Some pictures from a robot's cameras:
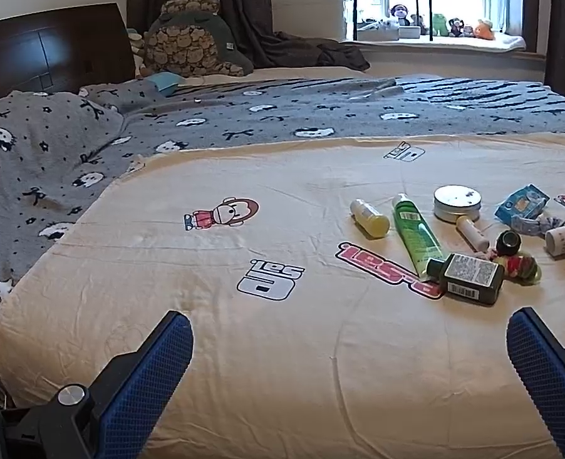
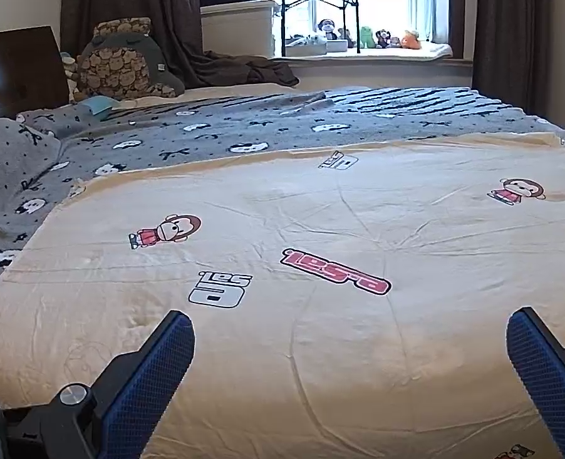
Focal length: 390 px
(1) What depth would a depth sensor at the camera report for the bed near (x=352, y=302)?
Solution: roughly 400 millimeters
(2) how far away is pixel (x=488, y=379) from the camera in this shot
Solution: roughly 295 millimeters
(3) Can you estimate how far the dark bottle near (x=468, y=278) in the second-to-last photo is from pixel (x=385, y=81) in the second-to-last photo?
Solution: roughly 1044 millimeters
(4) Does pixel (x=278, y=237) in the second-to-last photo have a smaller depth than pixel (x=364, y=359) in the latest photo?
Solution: no
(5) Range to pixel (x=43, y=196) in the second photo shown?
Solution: roughly 787 millimeters
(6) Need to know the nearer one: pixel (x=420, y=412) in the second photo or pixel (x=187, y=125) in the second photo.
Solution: pixel (x=420, y=412) in the second photo
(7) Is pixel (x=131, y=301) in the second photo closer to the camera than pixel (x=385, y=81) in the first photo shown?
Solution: yes
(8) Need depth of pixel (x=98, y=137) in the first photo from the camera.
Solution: roughly 982 millimeters
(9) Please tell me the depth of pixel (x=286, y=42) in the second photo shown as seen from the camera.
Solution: roughly 2018 millimeters
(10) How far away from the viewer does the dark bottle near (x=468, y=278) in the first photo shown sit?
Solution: roughly 354 millimeters
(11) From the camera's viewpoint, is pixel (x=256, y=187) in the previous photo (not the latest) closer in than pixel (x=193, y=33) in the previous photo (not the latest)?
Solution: yes
